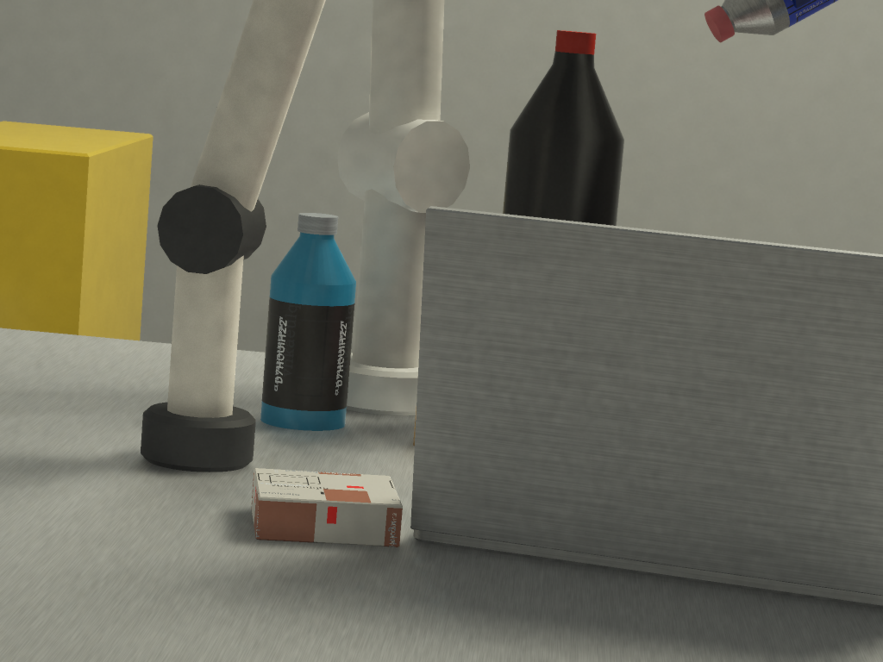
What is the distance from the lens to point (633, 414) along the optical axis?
1.363m

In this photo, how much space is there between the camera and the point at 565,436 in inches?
54.24

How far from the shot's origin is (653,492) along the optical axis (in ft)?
4.502

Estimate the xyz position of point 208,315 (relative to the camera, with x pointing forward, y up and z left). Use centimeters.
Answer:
(156.5, 1.0, 15.7)

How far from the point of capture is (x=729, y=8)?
2.041 meters

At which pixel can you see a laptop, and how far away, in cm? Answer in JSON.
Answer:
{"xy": [652, 403], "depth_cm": 135.8}

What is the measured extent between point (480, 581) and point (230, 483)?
0.862 ft

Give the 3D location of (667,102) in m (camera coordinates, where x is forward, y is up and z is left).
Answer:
(5.012, 0.494, -0.489)

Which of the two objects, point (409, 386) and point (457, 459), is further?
point (409, 386)

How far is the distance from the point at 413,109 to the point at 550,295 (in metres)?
0.487

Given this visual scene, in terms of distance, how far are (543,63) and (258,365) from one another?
10.160 feet

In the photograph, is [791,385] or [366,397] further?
[366,397]

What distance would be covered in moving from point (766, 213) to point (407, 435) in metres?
3.369

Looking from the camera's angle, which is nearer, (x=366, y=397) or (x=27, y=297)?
(x=366, y=397)

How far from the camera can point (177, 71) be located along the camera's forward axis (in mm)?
5092

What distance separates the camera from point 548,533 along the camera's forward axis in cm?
139.6

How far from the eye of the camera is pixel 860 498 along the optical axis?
52.76 inches

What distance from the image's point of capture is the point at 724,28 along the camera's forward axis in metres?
2.040
